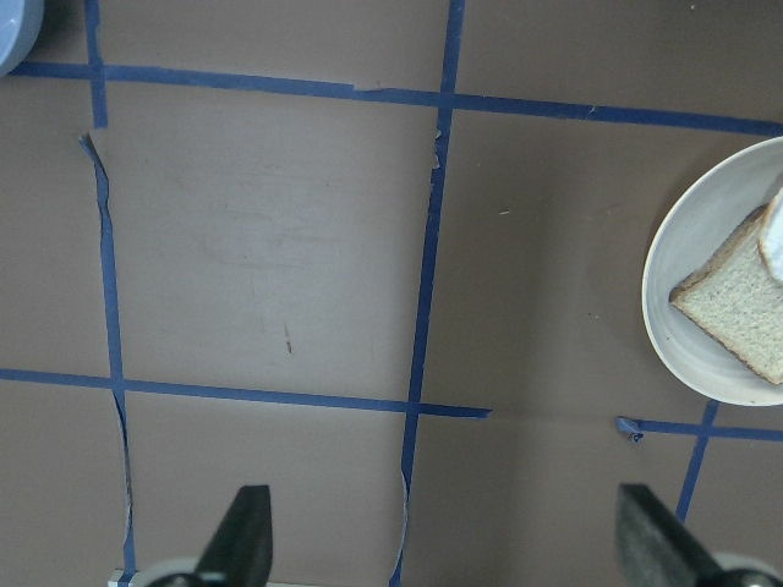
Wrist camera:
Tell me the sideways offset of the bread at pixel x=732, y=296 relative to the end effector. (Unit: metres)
0.229 right
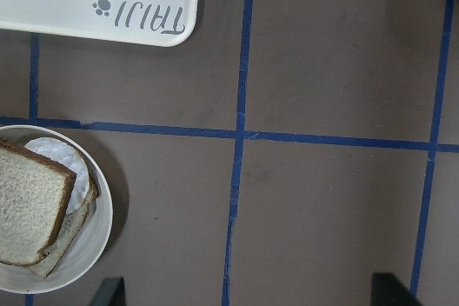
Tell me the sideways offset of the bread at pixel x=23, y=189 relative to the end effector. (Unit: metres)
0.222 left
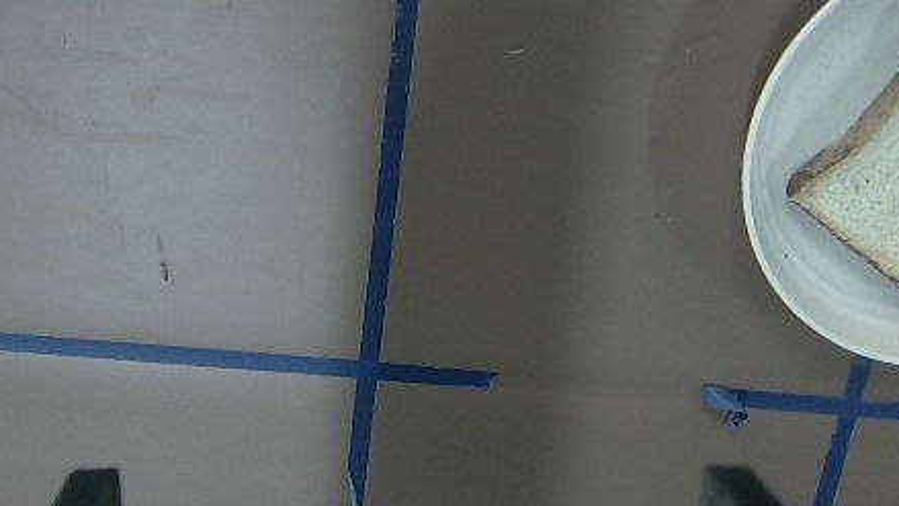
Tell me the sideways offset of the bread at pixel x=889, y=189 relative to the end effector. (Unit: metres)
0.233 right
